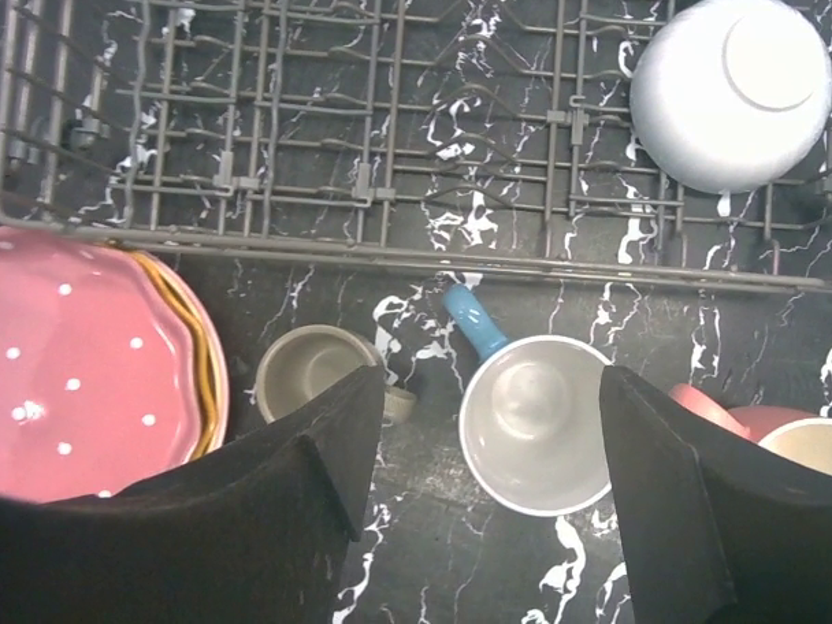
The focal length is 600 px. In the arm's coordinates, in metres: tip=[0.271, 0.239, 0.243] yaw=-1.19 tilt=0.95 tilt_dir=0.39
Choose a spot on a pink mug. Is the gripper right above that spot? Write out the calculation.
Pink mug: at (823, 442)
Spot straight below the gripper: (481, 360)
Error right in the picture ≈ 0.165 m
Error up in the picture ≈ -0.041 m
Picture right, in the arm's axes = (cos(yaw), sin(yaw)) = (cos(-1.19), sin(-1.19)) = (0.372, -0.928)
Picture up, in the arm's axes = (-sin(yaw), cos(yaw)) = (0.928, 0.372)
Move = error right * picture right + error up * picture up = 0.165 * (0.372, -0.928) + (-0.041) * (0.928, 0.372) = (0.023, -0.168) m
Goal = tip + move = (0.271, 0.239) + (0.023, -0.168) = (0.294, 0.071) m
Length of the move = sqrt(0.023^2 + (-0.168)^2) = 0.170 m
Lined up (within 0.02 m)? 0.170 >= 0.02, so no
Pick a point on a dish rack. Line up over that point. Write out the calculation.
Dish rack: at (367, 117)
Spot straight below the gripper: (481, 360)
Error right in the picture ≈ -0.073 m
Error up in the picture ≈ 0.150 m
Picture right, in the arm's axes = (cos(yaw), sin(yaw)) = (cos(-1.19), sin(-1.19)) = (0.372, -0.928)
Picture up, in the arm's axes = (-sin(yaw), cos(yaw)) = (0.928, 0.372)
Move = error right * picture right + error up * picture up = -0.073 * (0.372, -0.928) + 0.150 * (0.928, 0.372) = (0.112, 0.124) m
Goal = tip + move = (0.271, 0.239) + (0.112, 0.124) = (0.383, 0.363) m
Length of the move = sqrt(0.112^2 + 0.124^2) = 0.167 m
Already lined up (within 0.02 m)? 0.167 >= 0.02, so no
